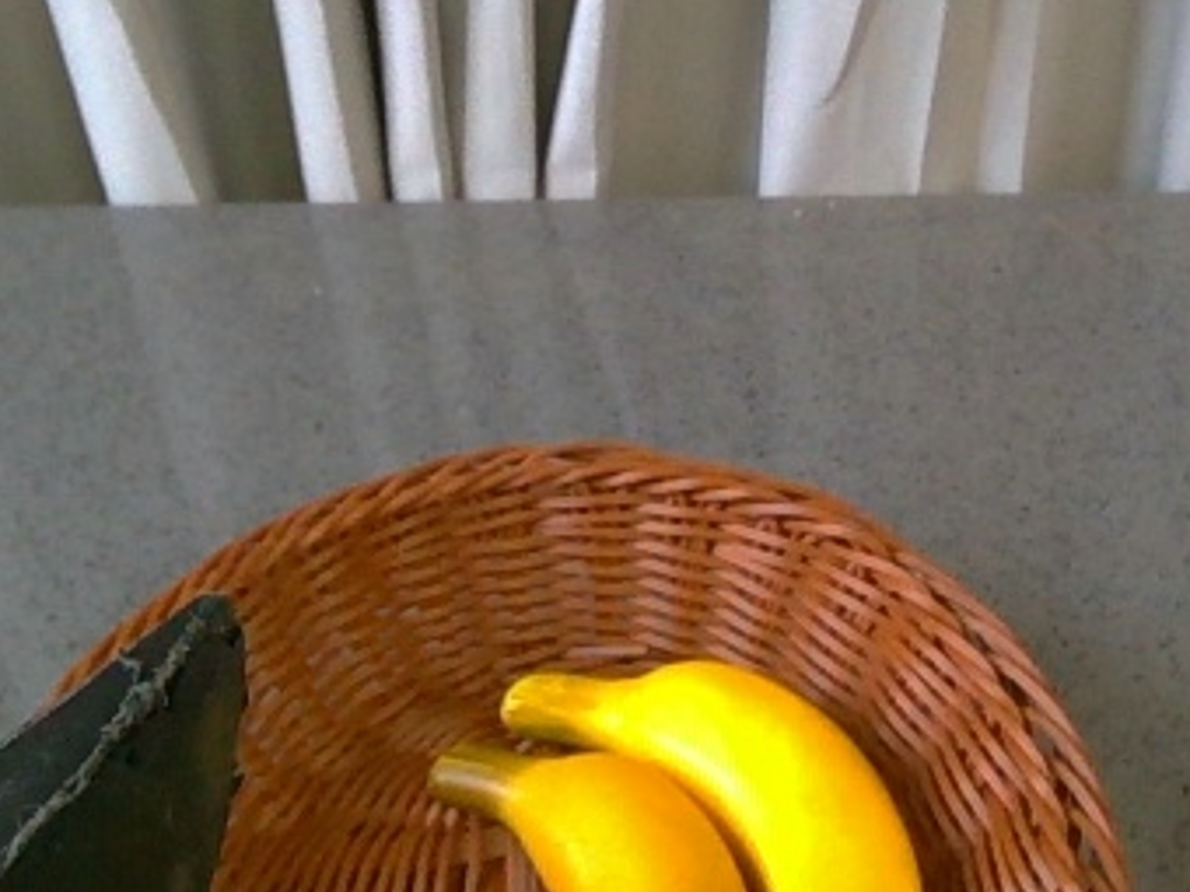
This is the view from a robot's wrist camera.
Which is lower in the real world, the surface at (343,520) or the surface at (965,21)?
surface at (343,520)
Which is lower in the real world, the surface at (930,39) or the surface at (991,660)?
surface at (991,660)
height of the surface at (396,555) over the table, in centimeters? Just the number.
5
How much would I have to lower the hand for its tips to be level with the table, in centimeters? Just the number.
23
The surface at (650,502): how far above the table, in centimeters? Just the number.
6
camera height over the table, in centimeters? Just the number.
30
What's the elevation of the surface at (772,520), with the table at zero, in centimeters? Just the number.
6
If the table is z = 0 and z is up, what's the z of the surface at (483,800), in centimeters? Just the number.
3
